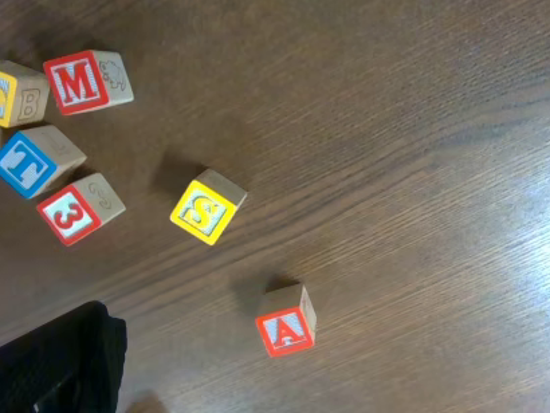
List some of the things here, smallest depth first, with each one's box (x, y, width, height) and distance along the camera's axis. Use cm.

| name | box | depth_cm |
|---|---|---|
| red letter block | [43, 51, 90, 64] | 24.1 |
| yellow letter block | [170, 170, 77, 75] | 25.5 |
| red letter block | [256, 284, 61, 73] | 27.2 |

